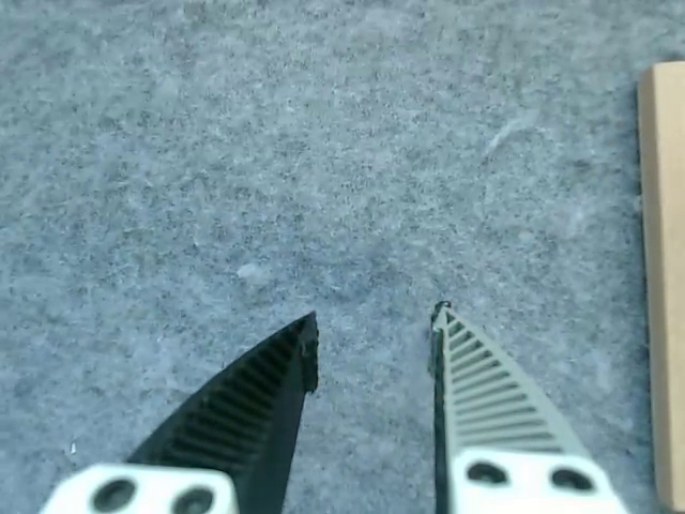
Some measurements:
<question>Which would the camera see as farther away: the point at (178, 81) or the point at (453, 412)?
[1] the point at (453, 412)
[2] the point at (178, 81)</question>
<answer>2</answer>
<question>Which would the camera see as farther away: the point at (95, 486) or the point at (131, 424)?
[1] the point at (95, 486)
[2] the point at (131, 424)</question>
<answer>2</answer>
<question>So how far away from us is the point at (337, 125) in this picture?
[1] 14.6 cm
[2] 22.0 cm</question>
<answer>1</answer>
